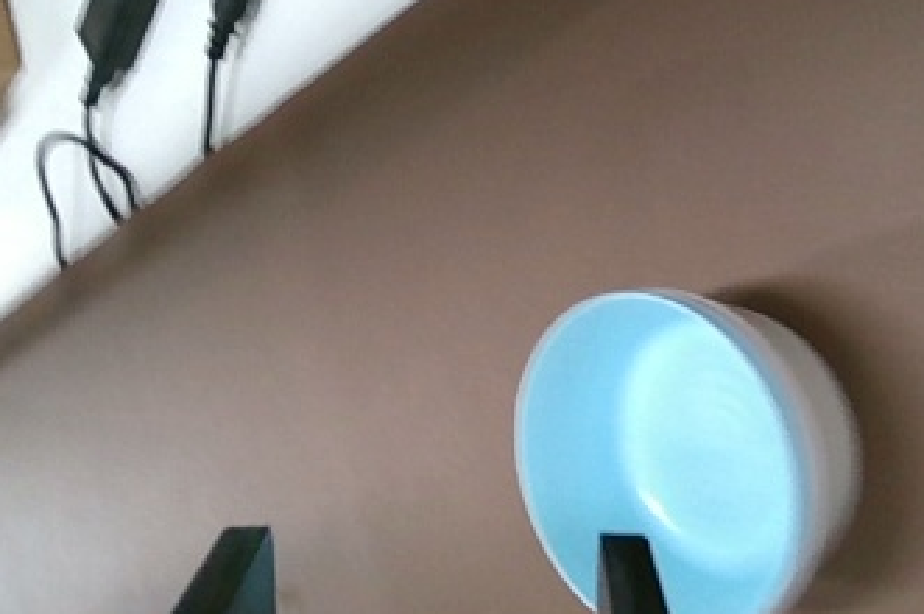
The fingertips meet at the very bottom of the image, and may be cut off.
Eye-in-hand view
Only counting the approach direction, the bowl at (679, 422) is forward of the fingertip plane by 243 mm.
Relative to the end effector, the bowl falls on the right.
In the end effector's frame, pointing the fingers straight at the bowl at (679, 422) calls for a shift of 78 mm right and 55 mm down.
